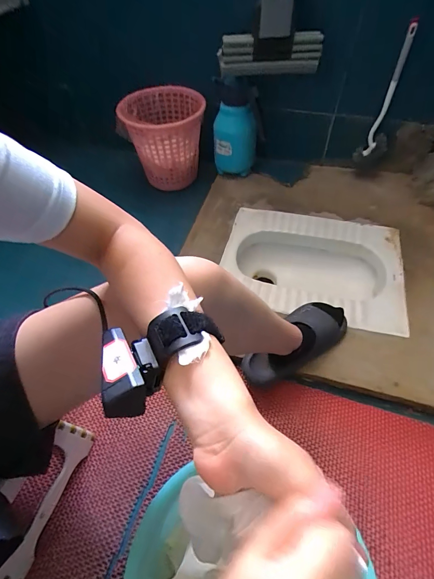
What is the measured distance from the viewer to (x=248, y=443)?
7.59 inches

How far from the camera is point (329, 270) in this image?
972 mm

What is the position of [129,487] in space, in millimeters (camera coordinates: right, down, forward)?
(-169, 382, 614)

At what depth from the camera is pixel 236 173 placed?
1122 millimetres

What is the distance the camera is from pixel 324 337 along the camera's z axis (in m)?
0.734

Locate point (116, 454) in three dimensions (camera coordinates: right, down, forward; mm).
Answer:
(-205, 334, 645)

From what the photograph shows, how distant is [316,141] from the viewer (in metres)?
1.099

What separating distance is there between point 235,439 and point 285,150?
1163 millimetres

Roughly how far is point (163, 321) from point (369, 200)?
1.113 meters

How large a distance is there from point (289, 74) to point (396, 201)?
530 millimetres

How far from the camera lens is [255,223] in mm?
998

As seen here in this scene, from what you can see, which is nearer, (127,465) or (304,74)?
(127,465)

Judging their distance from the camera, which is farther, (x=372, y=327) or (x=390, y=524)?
(x=372, y=327)

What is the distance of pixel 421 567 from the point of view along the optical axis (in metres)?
0.531

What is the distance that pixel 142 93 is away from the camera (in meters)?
1.079

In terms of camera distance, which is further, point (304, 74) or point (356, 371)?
point (304, 74)

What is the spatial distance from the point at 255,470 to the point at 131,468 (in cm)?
54.5

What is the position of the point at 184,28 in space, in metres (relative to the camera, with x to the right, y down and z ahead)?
(-0.096, -0.771, 0.941)

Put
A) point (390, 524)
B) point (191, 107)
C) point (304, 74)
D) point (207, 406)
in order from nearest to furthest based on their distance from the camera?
1. point (207, 406)
2. point (390, 524)
3. point (304, 74)
4. point (191, 107)

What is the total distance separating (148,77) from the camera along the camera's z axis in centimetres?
112.7

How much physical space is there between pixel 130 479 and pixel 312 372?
432 millimetres

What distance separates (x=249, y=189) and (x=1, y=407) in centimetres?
93.3

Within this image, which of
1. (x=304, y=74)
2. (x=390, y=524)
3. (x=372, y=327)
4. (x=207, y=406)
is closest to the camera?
(x=207, y=406)
